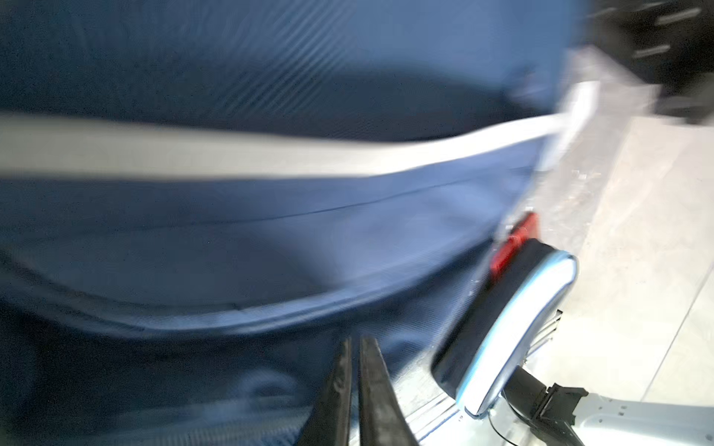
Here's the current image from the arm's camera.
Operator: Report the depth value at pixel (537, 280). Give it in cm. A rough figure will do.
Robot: I'd say 31 cm.
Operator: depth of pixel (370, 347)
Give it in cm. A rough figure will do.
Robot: About 8 cm.
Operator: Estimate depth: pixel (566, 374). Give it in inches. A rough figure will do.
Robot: Close to 26 in.
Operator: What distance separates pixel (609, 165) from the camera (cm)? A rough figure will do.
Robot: 53 cm from the camera.
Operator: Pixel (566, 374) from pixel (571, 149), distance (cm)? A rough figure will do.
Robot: 62 cm
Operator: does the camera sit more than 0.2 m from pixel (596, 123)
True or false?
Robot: True.
